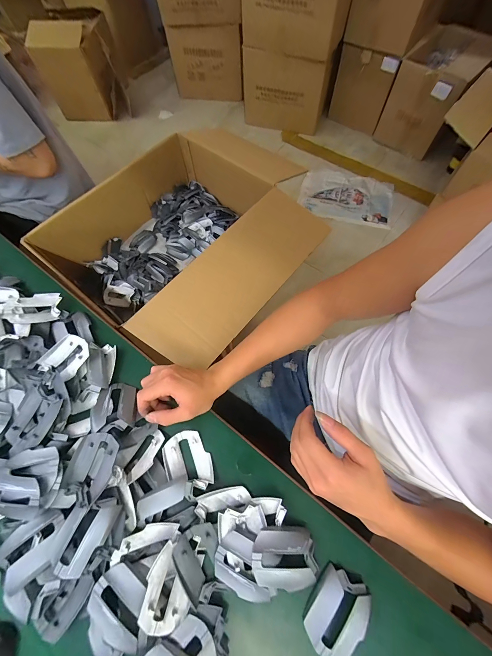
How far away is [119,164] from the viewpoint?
1.82 metres

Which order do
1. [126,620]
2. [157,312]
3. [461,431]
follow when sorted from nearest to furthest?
[461,431] → [126,620] → [157,312]

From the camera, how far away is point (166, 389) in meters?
0.38

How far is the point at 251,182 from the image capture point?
2.313 feet

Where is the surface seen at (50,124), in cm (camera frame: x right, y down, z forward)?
(-49.5, -51.6, 67.0)

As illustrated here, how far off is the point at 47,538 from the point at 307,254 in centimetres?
64.0

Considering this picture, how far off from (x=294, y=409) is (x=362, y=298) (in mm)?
261

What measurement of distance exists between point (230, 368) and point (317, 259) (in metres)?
1.19

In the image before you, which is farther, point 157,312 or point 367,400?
point 157,312

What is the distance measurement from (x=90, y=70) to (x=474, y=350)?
2.31 metres

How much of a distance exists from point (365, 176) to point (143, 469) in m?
1.82

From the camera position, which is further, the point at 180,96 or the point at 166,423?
the point at 180,96

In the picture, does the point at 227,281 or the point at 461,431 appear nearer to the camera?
the point at 461,431

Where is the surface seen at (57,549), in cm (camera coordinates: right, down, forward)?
(-22.5, 26.4, 31.6)

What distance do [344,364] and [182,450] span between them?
288 mm

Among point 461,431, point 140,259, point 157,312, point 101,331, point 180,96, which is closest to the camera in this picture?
point 461,431

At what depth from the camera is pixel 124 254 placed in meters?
0.82

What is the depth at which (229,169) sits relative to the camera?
72.3 cm

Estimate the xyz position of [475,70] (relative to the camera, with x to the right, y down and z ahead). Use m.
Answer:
(1.174, -1.317, 1.355)

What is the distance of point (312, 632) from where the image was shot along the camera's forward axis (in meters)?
0.30

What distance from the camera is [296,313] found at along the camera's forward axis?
434 mm

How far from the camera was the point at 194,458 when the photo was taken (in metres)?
0.38

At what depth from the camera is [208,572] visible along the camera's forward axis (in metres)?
0.33
